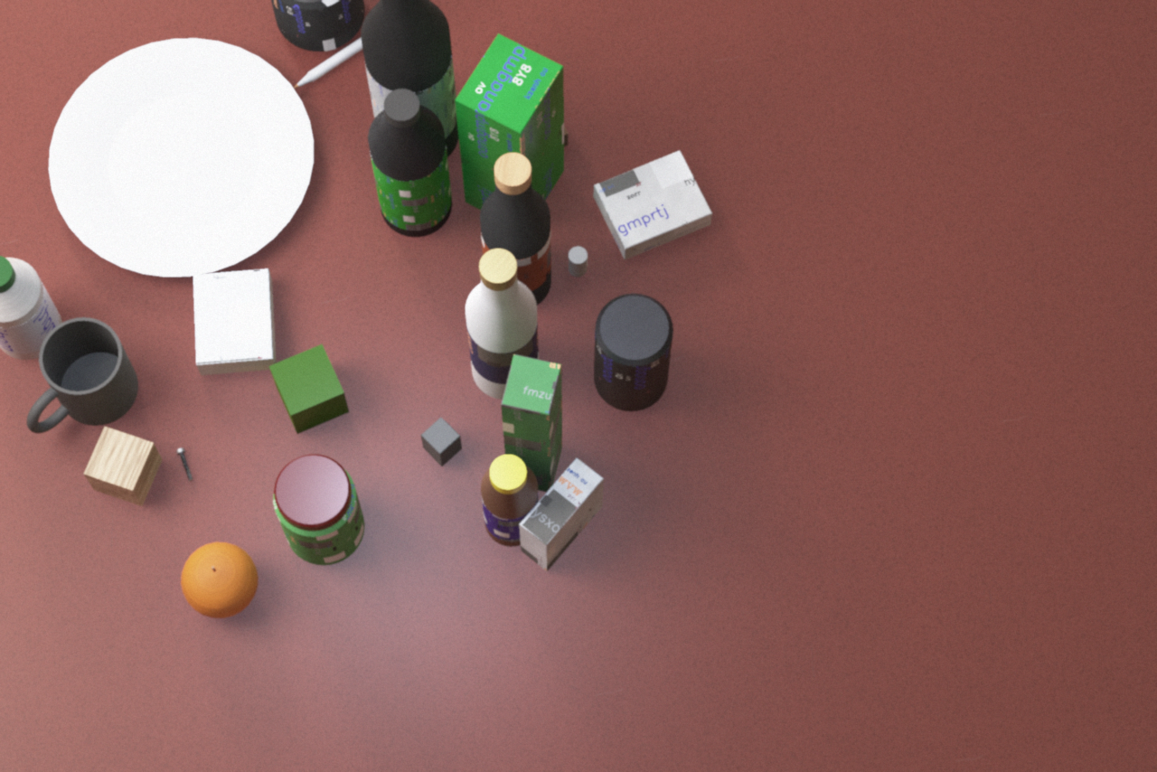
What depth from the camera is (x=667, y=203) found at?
6.807ft

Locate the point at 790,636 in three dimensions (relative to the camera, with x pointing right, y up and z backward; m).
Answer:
(0.182, -0.215, -1.963)

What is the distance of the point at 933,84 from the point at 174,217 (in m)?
0.715

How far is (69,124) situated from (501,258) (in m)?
0.513

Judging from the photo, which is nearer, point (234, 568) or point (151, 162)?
point (234, 568)

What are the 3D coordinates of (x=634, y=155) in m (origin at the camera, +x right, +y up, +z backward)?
(0.052, 0.214, -2.121)

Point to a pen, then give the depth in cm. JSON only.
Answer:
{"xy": [331, 62], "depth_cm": 214.2}

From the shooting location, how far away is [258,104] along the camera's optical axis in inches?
83.71

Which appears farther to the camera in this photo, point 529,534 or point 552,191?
point 552,191

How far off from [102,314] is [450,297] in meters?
0.314

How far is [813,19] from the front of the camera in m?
2.171

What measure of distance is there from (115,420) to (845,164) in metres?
0.704

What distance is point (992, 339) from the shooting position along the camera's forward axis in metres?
2.059

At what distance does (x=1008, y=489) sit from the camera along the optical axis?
2010 mm

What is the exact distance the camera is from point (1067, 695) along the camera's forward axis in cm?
194.6

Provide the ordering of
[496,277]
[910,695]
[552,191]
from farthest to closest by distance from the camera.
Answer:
1. [552,191]
2. [910,695]
3. [496,277]

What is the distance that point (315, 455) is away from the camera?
1900 mm

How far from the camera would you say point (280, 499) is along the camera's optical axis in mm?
1886
